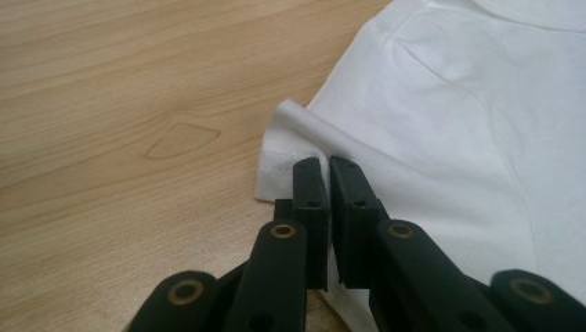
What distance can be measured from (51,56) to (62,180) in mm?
71

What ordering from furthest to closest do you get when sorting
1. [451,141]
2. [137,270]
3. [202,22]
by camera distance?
[202,22], [451,141], [137,270]

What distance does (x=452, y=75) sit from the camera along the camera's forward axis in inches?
5.75

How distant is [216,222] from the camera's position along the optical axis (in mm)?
109

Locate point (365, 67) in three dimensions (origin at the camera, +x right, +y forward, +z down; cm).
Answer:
(3.5, 14.7, -4.8)

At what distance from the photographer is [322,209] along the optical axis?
0.076m

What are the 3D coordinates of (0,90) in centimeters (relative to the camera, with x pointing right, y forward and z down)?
(-13.1, 13.3, -3.4)

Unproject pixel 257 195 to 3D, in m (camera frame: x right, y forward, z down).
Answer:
(-0.013, 0.111, 0.011)

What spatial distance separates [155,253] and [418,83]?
0.439 ft

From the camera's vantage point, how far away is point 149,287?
98 mm

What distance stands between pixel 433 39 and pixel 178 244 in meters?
0.157

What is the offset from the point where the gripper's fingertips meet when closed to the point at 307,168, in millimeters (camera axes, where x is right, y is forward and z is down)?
(-5, -18, -7)

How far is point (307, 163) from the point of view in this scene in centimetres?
9.8

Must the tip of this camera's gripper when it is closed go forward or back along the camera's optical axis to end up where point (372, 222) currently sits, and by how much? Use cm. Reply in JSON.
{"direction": "back", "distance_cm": 3.8}

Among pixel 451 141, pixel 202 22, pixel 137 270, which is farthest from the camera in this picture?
pixel 202 22

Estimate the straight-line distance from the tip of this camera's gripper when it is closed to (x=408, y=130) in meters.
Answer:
0.049

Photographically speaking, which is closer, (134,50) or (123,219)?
(123,219)

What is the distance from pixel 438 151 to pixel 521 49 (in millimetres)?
87

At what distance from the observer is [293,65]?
0.478 ft

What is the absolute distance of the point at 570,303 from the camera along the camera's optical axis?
0.173ft

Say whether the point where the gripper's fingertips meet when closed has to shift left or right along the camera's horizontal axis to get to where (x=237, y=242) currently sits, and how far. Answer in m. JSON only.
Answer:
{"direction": "left", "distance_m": 0.030}

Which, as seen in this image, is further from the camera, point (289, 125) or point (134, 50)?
point (134, 50)

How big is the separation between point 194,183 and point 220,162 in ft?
0.043

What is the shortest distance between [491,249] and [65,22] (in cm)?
22.2

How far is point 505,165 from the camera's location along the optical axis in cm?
12.4

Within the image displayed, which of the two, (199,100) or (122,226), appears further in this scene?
(199,100)

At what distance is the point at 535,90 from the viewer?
0.470 ft
